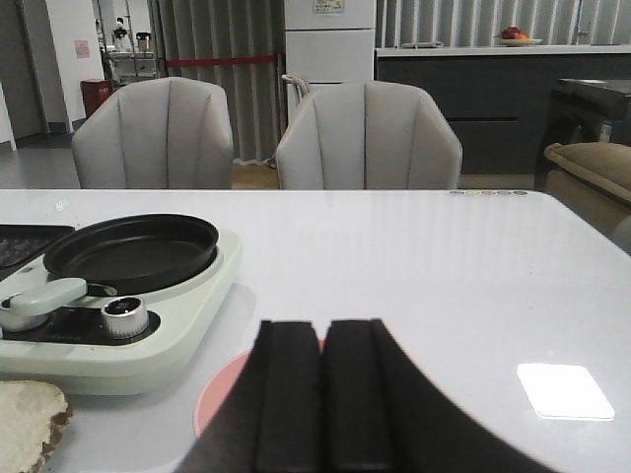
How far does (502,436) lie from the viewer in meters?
0.355

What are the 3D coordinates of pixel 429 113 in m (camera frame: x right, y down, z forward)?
(0.311, -0.296, 1.294)

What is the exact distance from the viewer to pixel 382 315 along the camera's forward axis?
1.666ft

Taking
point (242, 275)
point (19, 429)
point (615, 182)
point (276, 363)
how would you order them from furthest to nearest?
point (615, 182) > point (242, 275) > point (19, 429) > point (276, 363)

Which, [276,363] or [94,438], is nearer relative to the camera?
[276,363]

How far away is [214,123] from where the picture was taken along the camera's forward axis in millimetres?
1417

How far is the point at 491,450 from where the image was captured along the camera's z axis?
73 mm

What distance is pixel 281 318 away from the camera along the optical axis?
19.86 inches

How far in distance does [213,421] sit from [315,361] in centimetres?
2.6

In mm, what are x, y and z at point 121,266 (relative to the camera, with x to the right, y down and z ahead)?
(-194, 42, 497)

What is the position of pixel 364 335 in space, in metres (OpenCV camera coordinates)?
(0.012, 0.025, 0.111)

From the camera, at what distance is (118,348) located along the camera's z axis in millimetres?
365

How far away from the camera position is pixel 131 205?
2.814ft

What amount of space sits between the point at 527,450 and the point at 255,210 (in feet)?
1.883

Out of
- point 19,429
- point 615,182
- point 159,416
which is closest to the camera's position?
point 19,429

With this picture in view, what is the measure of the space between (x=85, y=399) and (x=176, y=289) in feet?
0.373

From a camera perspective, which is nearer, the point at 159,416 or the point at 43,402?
the point at 43,402

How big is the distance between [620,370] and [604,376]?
0.020 meters

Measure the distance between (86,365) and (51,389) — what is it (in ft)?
0.091

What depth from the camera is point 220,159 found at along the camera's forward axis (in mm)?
1394

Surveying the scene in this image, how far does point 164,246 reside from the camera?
1.803 ft

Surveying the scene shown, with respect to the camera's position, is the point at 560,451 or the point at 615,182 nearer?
the point at 560,451

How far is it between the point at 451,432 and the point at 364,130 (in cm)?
134.5
